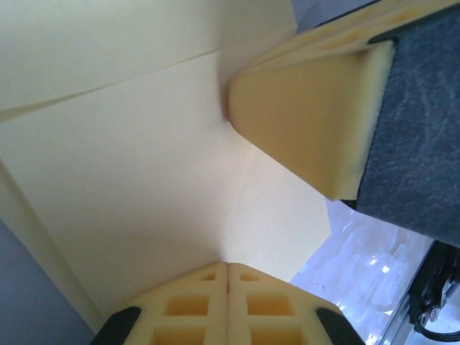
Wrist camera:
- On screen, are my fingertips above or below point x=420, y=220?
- Below.
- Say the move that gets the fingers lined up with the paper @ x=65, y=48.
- Left by 3.2 cm, up by 7.0 cm.
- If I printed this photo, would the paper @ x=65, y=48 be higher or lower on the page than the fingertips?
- Higher.
